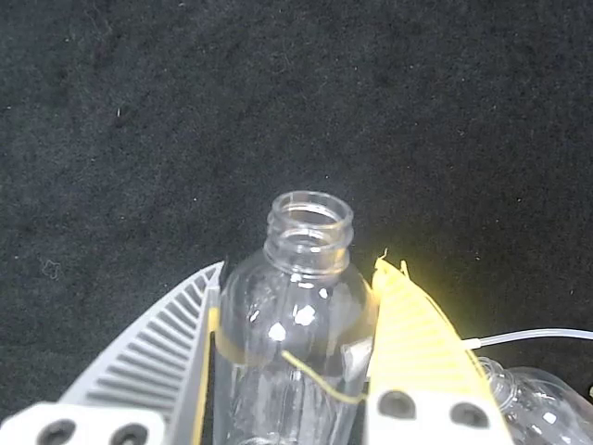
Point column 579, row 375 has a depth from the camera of 19.6 cm.
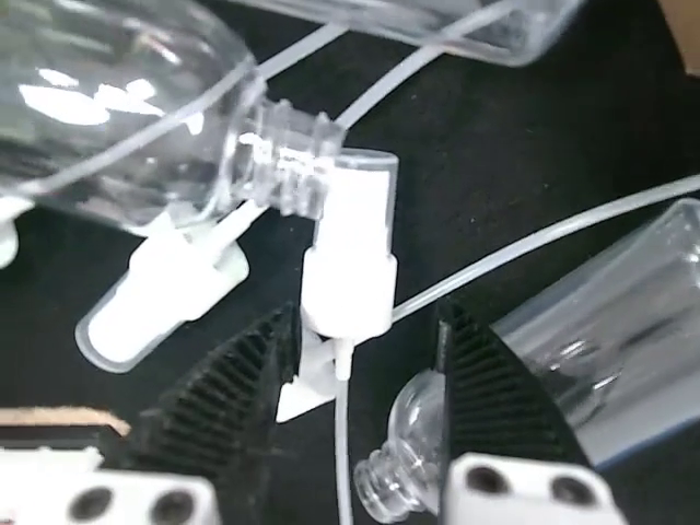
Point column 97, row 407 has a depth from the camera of 17.2 cm.
